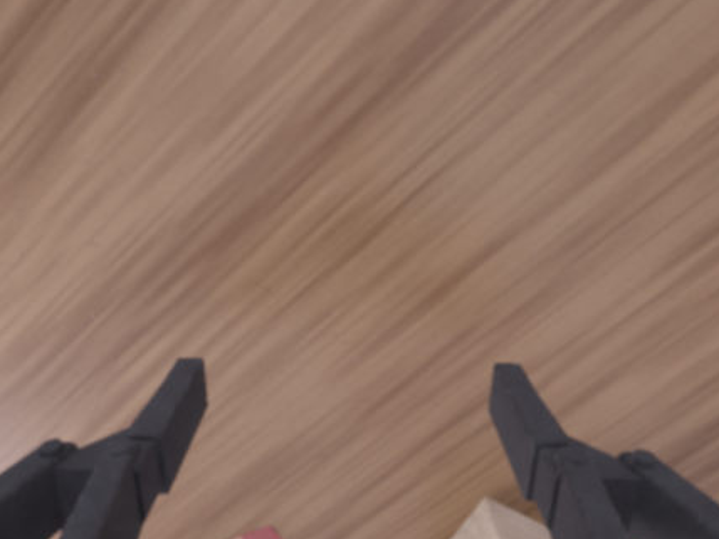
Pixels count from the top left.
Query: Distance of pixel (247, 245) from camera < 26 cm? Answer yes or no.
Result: Yes.
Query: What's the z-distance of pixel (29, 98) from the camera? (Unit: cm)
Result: About 15.5 cm.
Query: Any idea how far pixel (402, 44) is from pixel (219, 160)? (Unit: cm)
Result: About 6.8 cm.
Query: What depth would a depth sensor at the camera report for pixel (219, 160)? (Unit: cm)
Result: About 16.1 cm.
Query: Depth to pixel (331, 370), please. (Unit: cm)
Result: About 18.6 cm.
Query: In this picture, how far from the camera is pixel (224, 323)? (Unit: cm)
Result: About 18.0 cm.
